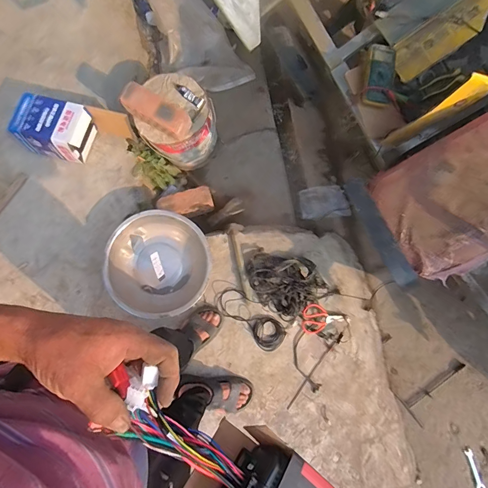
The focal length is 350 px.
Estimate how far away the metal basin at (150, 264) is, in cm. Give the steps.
Opposite edges: (156, 209), (156, 319)
Physical size ≈ 39.9 cm
Size in pixels = 319 - 209 = 110 px
Depth = focal length · physical size / size in pixels = 350 · 39.9 / 110 = 127.0 cm
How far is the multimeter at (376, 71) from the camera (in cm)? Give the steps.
Opposite edges: (383, 44), (376, 106)
Physical size ≈ 19.8 cm
Size in pixels = √((383 - 376)² + (106 - 44)²) = 62 px
Depth = focal length · physical size / size in pixels = 350 · 19.8 / 62 = 111.8 cm
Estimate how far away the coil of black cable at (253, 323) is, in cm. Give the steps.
Opposite edges: (220, 291), (280, 344)
Physical size ≈ 30.8 cm
Size in pixels = √((280 - 220)² + (344 - 291)²) = 80 px
Depth = focal length · physical size / size in pixels = 350 · 30.8 / 80 = 134.8 cm
